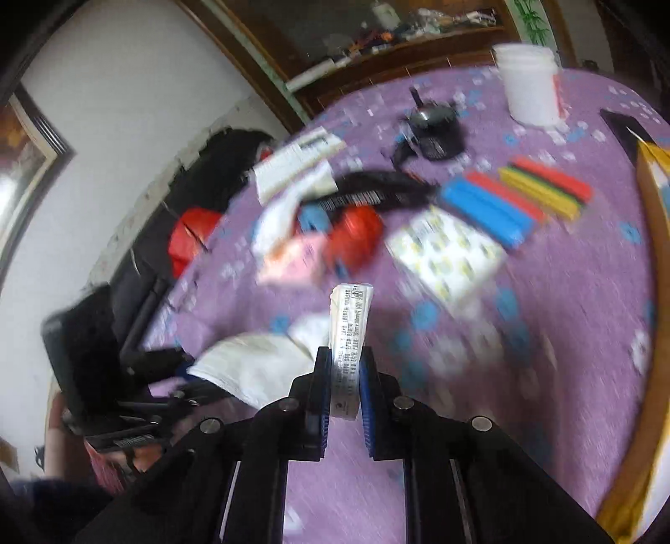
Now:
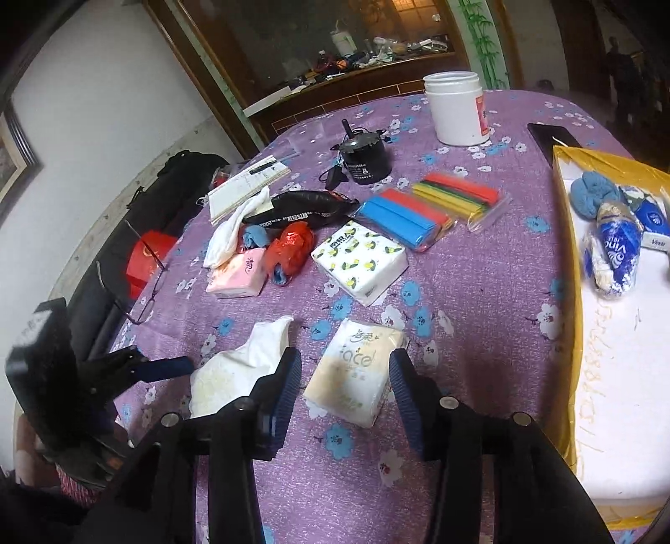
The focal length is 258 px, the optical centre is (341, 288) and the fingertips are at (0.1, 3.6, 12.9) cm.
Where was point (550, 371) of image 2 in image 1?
[636, 411]
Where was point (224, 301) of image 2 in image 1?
[278, 295]
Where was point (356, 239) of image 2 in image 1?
[444, 233]
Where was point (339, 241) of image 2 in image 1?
[423, 234]
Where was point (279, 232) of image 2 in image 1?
[344, 218]
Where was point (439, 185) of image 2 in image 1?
[530, 173]
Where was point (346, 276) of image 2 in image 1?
[435, 279]
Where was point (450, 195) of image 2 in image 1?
[543, 186]
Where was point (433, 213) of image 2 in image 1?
[529, 207]
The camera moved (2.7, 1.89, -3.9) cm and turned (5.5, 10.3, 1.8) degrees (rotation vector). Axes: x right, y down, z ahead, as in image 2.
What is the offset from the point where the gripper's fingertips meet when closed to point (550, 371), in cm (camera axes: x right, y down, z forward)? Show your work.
Match in image 1: (636, 411)
Lens distortion: too large to triangulate
Estimated depth ~ 11.5 cm
Right of the camera ~ 13.0 cm
Down from the camera ~ 5.2 cm
Offset = (right, down, depth) - fingertips = (13.0, 5.2, 11.5) - (0.1, 3.6, 12.9) = (12.9, 1.6, -1.4) cm
Between the fingers? no
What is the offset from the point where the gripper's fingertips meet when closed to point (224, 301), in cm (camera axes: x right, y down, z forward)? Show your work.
Match in image 1: (278, 295)
Lens distortion: small
With the camera's turn undone = (278, 295) rotated by (-5.5, -10.3, -1.8) degrees = (226, 324)
Shift in y = 324 - 301 = 23 px
Pixels from centre = 324 - 288 = 36 px
Depth = (focal length * move down - pixels from centre * move ahead) / shift = (258 * 1.89 - 36 * (-3.9)) / 23 = (487.62 - (-140.4)) / 23 = 628.02 / 23 = 27.3 cm
Right of the camera ~ -13.4 cm
Down from the camera ~ 1.5 cm
Offset = (right, down, depth) - fingertips = (-13.4, 1.5, 27.3) - (0.1, 3.6, 12.9) = (-13.5, -2.1, 14.4) cm
Between the fingers? no
